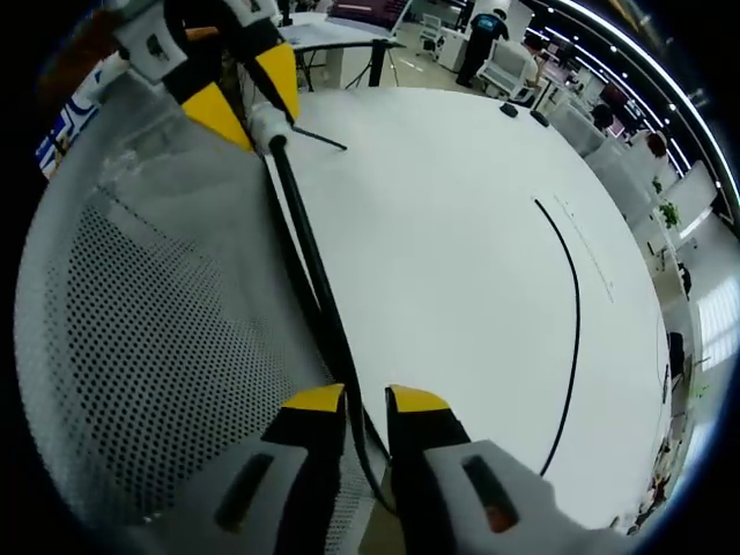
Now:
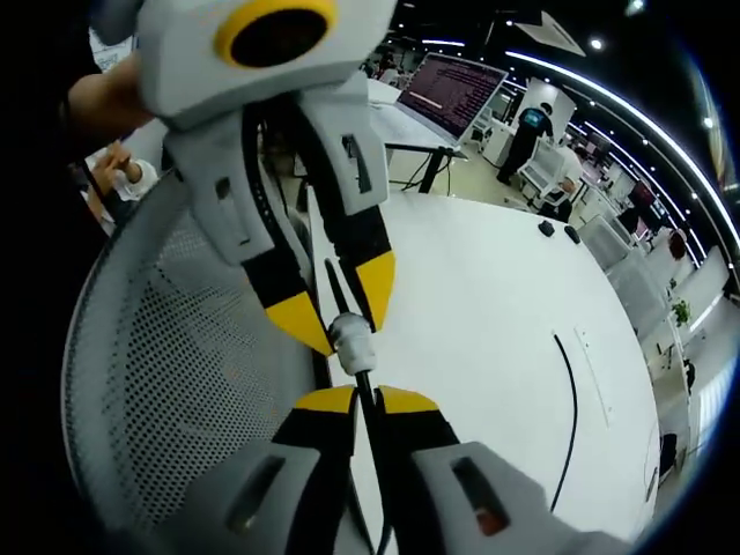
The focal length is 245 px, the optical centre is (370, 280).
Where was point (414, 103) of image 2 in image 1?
[344, 13]
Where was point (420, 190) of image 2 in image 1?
[367, 87]
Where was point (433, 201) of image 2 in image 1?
[380, 92]
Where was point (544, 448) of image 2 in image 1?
[549, 313]
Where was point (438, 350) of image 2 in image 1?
[407, 212]
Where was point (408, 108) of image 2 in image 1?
[339, 18]
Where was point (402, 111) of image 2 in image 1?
[334, 23]
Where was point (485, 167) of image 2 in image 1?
[442, 73]
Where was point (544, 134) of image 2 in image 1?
[500, 37]
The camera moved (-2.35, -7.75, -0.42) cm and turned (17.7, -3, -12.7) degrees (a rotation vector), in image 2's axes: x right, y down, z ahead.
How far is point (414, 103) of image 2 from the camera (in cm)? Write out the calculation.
In image 1: (344, 13)
Lens distortion: too large to triangulate
Depth ~ 56.9 cm
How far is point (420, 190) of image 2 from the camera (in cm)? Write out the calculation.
In image 1: (367, 87)
Lens distortion: too large to triangulate
Depth ~ 75.7 cm
